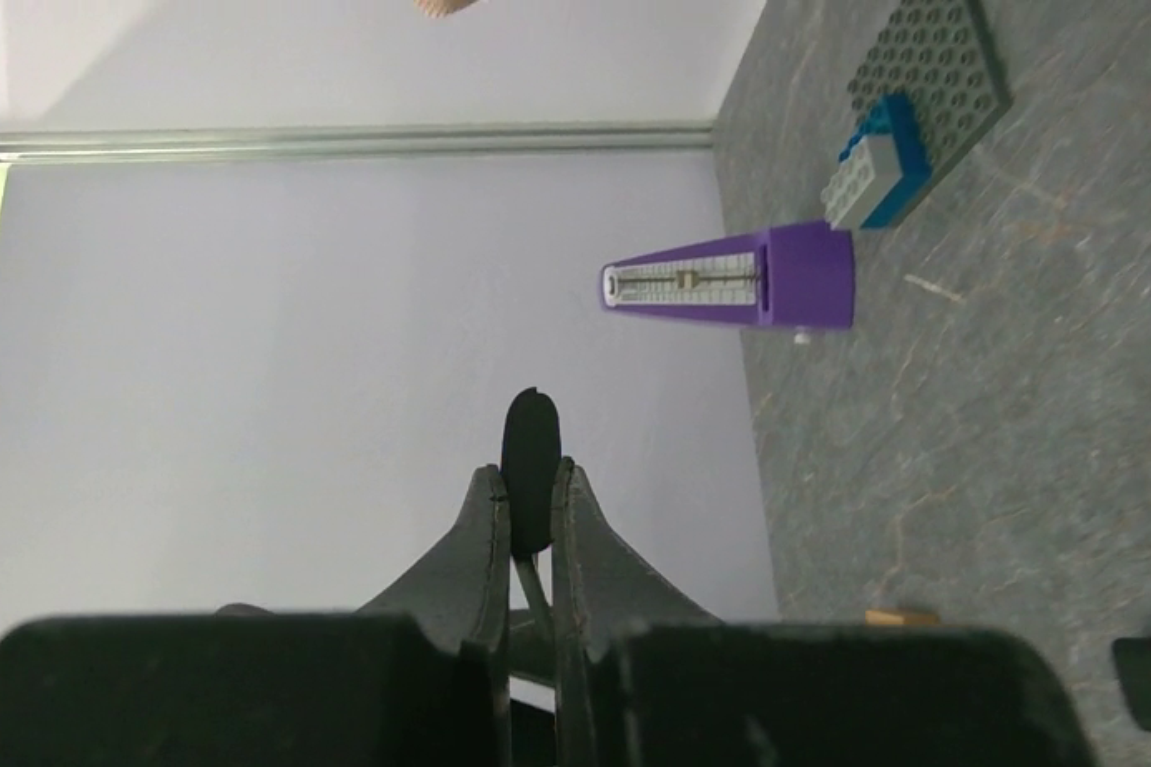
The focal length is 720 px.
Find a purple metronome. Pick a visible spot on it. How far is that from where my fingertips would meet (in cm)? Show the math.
Where the fingertips would meet: pixel (536, 483), depth ≈ 14.9 cm
Purple metronome: pixel (723, 278), depth ≈ 59.5 cm
Forward = object depth - fingertip depth = 59.5 - 14.9 = 44.6 cm
Right of the fingertips ≈ 15.1 cm
Down from the fingertips ≈ -11.8 cm
Total distance = √(forward² + right² + down²) = √(44.6² + 15.1² + (-11.8)²) = 48.5 cm
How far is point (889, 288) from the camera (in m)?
0.53
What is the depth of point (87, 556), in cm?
80.5
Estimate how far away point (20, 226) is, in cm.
90.5
